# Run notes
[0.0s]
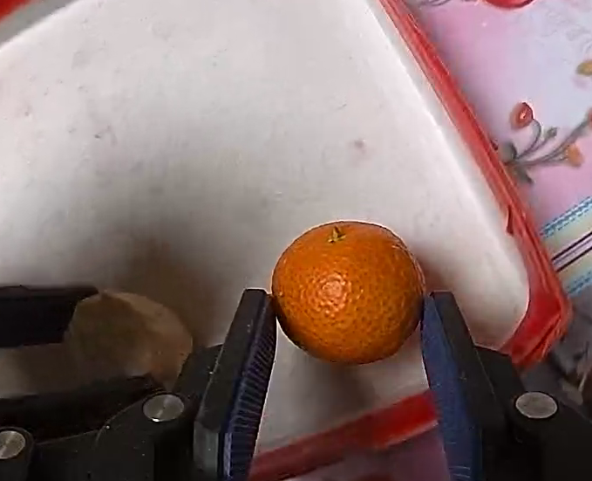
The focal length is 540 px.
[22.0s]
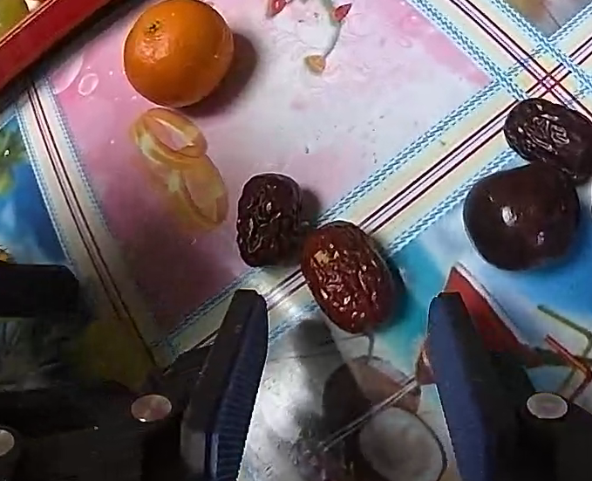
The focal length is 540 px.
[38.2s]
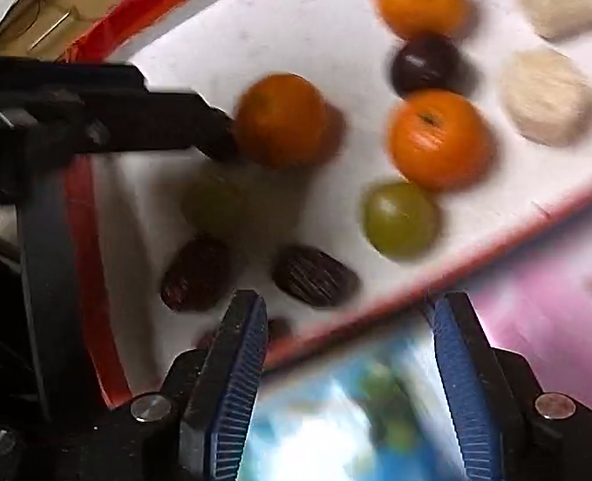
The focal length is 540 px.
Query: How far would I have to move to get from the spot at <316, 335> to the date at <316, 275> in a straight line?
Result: 0.025 m.
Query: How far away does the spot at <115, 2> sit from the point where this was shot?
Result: 1.513 m.
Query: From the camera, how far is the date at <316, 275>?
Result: 0.181 m.
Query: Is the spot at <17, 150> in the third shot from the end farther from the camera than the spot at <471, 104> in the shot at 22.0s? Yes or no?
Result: Yes.
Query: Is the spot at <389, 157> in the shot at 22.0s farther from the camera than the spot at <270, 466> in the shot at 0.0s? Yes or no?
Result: Yes.
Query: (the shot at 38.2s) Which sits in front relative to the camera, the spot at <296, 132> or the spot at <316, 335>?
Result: The spot at <316, 335>.
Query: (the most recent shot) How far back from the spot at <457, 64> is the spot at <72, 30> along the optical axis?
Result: 1.354 m.
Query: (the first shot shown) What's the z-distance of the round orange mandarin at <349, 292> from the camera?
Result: 0.115 m.
